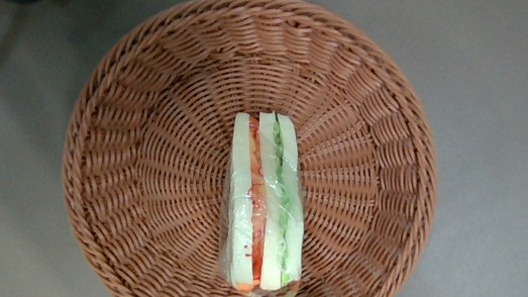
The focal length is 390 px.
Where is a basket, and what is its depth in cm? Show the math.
Position in the image: (97, 131)
Endpoints: (100, 63), (400, 286)
Size in the image = sqrt((400 - 100)**2 + (286 - 63)**2) = 374 px
True size ~ 28.8 cm
Distance = focal length * true size / size in the image = 390 * 28.8 / 374 = 30.0 cm
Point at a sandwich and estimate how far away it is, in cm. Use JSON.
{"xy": [261, 204], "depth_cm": 27.2}
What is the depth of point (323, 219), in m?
0.351
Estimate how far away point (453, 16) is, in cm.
33.1
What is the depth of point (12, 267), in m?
0.379
